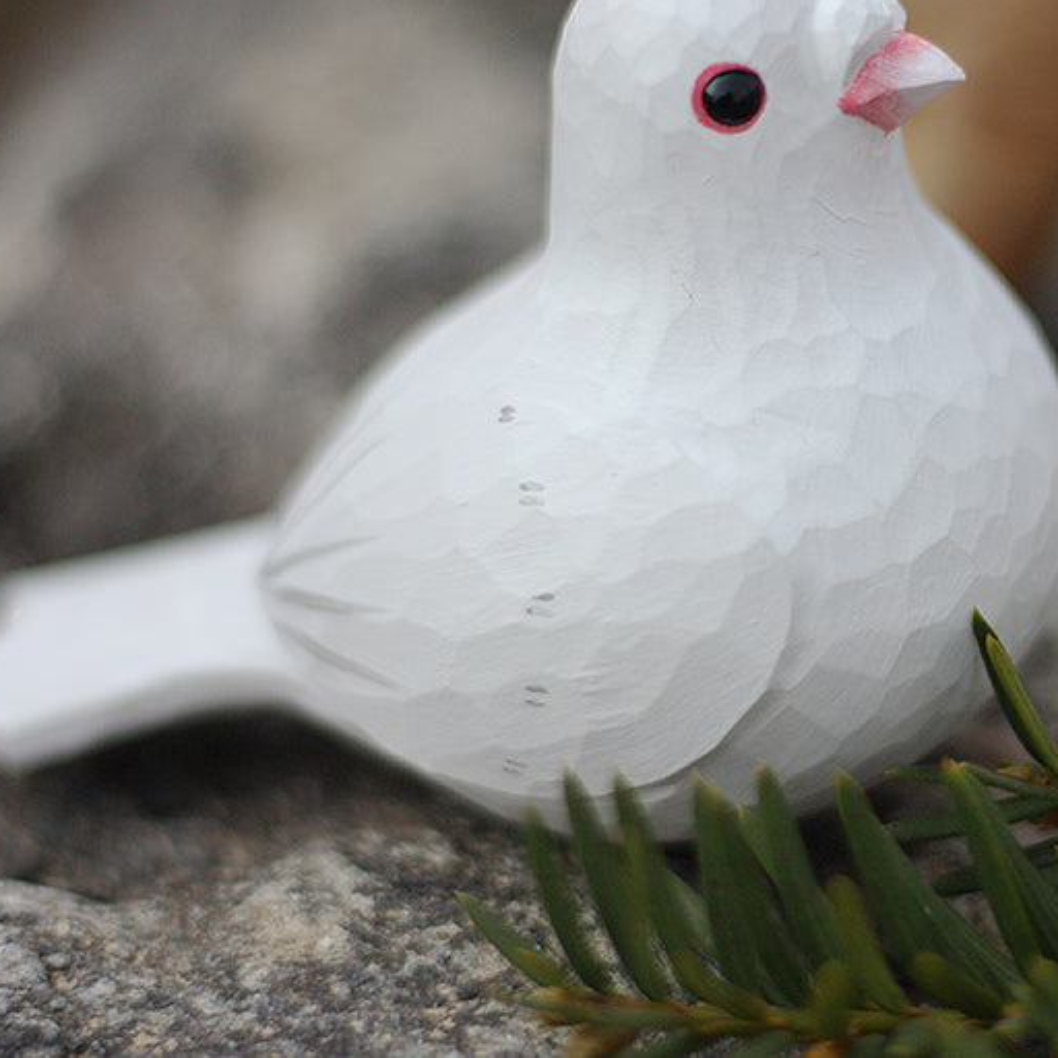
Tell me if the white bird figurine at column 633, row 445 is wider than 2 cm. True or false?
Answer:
true
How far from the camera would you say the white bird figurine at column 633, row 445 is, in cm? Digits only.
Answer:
16.8
